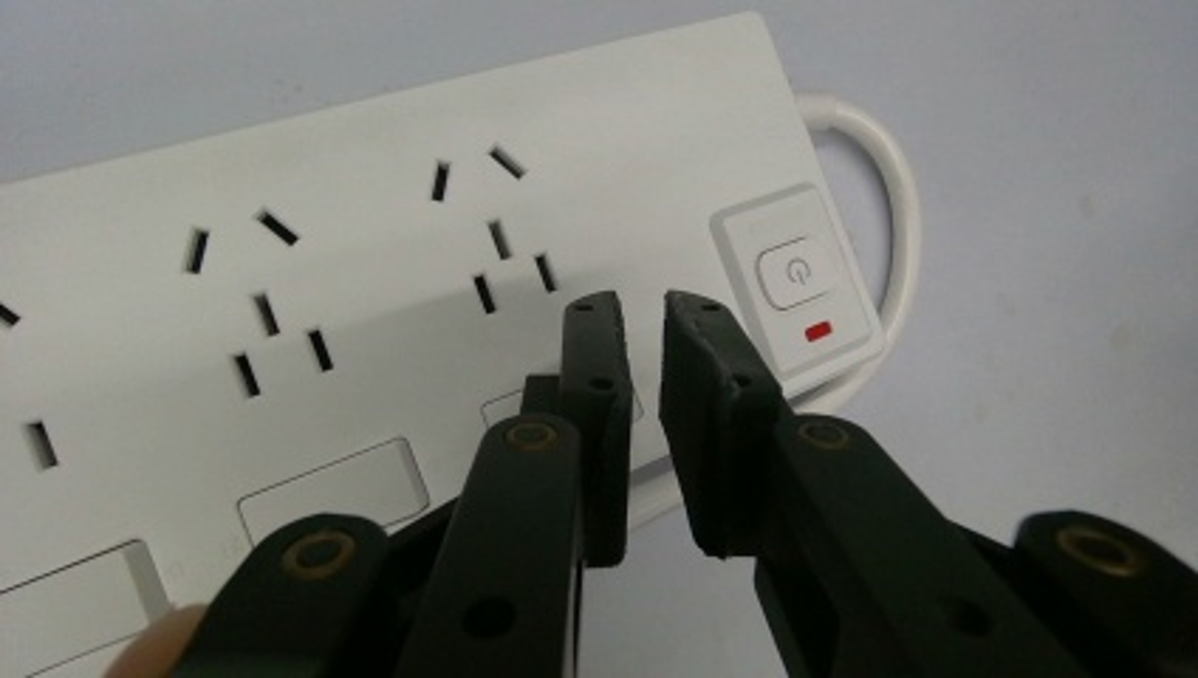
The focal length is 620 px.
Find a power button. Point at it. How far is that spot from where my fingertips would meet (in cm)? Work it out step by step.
Where the fingertips would meet: pixel (651, 380), depth: about 11.4 cm
Power button: pixel (795, 269), depth: about 13.2 cm
Forward = object depth - fingertip depth = 13.2 - 11.4 = 1.8 cm
Right of the fingertips: about 3.3 cm
Down from the fingertips: about -2.2 cm
Total distance = sqrt(forward^2 + right^2 + down^2) = sqrt(1.8^2 + 3.3^2 + (-2.2)^2) = 4.4 cm
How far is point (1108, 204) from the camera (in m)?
0.196
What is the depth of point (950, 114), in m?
0.181
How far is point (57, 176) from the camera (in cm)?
10.1
